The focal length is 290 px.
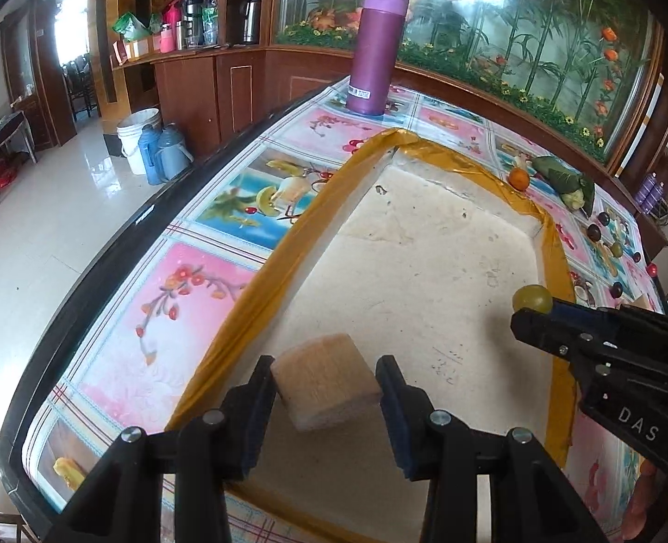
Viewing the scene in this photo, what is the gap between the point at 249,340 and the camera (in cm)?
12.2

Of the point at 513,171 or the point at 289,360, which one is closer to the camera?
the point at 289,360

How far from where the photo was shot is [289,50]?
0.99m

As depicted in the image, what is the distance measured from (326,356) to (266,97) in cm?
147.4

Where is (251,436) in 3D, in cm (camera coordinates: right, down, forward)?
(-2.4, 4.8, 7.0)

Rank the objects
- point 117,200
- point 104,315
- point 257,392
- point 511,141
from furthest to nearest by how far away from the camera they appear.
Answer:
point 117,200, point 511,141, point 104,315, point 257,392

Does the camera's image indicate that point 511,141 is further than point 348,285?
Yes

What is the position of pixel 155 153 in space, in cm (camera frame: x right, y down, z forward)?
(-94.6, -64.9, 121.3)

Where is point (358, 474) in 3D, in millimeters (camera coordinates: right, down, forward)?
(13, 97, 112)

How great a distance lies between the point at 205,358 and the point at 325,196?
11.0cm

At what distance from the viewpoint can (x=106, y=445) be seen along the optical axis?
3.62 inches

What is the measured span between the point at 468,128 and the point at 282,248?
46.5 centimetres

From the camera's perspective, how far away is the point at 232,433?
0.07 m

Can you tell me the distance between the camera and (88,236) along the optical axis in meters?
1.13

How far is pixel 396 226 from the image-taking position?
22.2 centimetres

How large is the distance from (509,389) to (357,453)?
108 mm

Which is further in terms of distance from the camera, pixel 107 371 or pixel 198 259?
pixel 198 259

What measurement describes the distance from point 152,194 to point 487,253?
5.484ft

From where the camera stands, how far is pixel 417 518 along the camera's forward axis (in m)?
0.10

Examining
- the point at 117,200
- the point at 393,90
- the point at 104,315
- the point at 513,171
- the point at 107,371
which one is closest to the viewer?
the point at 107,371

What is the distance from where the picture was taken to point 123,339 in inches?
5.31

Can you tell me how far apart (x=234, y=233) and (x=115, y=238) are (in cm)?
10.5

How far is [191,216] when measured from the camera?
0.20 m
